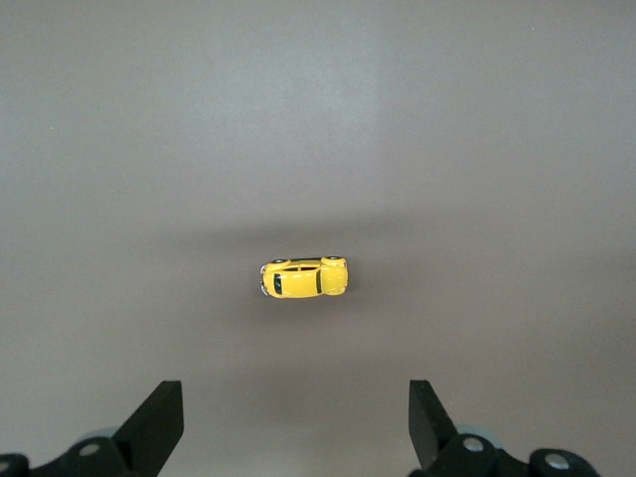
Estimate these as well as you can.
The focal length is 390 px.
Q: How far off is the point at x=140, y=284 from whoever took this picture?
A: 0.49 m.
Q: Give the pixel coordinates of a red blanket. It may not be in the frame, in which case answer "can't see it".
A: can't see it
